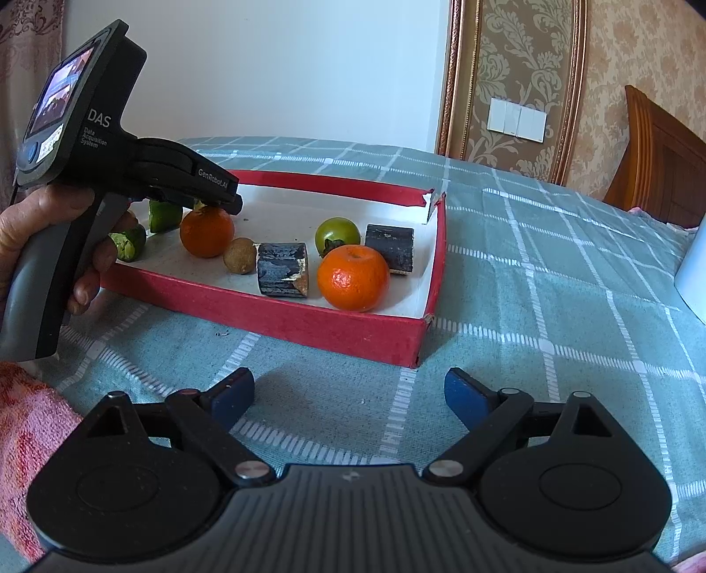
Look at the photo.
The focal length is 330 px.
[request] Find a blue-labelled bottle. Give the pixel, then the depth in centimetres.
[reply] can't see any blue-labelled bottle
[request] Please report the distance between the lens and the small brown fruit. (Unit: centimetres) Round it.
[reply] 22 cm
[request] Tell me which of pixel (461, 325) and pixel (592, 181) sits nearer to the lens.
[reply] pixel (461, 325)
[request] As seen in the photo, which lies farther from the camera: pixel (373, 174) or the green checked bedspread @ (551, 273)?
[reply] pixel (373, 174)
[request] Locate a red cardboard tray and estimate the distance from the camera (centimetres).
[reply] (282, 308), 16 cm
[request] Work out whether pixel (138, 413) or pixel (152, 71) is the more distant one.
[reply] pixel (152, 71)
